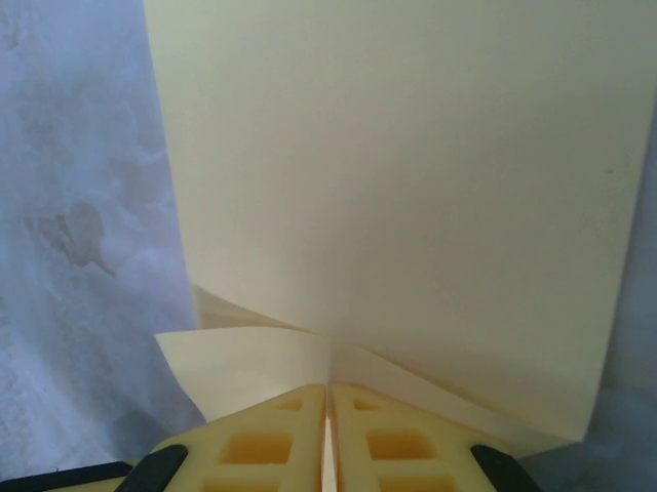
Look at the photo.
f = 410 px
camera-to-spot at pixel (106, 438) distance (cm) ... 18.1
the spot at pixel (350, 204) camera range (cm) ... 8.0
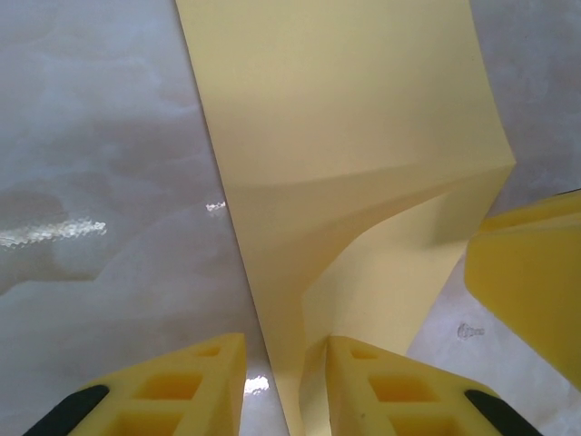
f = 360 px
camera-to-spot at pixel (308, 27) distance (cm) ... 11.5
the spot at pixel (340, 130) camera range (cm) ... 12.0
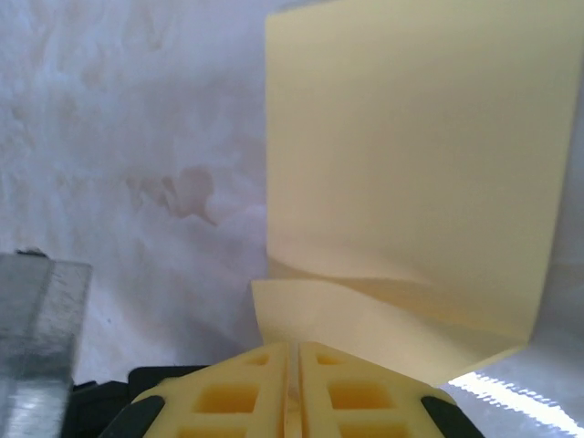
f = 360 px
camera-to-spot at pixel (48, 72) distance (cm) ... 25.0
the spot at pixel (390, 116) camera range (cm) ... 11.7
